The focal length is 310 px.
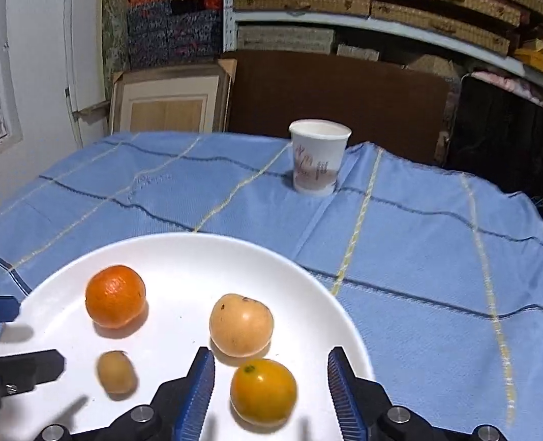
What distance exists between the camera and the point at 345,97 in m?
1.103

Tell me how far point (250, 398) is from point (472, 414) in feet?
0.490

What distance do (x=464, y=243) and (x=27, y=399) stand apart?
1.481ft

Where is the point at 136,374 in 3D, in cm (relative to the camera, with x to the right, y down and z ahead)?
(-9.0, 9.7, 17.4)

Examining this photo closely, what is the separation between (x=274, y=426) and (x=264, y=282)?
0.109 meters

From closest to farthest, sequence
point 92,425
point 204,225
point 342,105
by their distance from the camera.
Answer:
point 92,425 < point 204,225 < point 342,105

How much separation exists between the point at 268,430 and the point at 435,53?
1314 mm

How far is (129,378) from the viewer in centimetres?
15.3

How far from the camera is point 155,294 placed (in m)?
0.228

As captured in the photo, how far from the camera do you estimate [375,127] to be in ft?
3.642

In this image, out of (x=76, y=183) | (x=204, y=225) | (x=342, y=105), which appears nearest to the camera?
(x=204, y=225)

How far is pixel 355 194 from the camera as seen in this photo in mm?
400

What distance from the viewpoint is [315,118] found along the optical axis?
116.8 centimetres

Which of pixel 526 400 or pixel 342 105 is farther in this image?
pixel 342 105

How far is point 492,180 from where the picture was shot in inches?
37.03

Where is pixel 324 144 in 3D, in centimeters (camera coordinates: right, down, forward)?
(6.0, -8.9, 35.1)

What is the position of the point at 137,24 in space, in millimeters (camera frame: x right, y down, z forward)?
(-667, -1046, 1275)

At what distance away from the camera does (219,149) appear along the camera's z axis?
50.8cm

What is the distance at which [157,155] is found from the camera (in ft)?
1.651

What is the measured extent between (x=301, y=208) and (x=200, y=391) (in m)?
0.294

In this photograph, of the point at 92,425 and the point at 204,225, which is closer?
the point at 92,425

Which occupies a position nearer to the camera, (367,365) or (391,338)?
(367,365)

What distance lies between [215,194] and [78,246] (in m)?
0.177
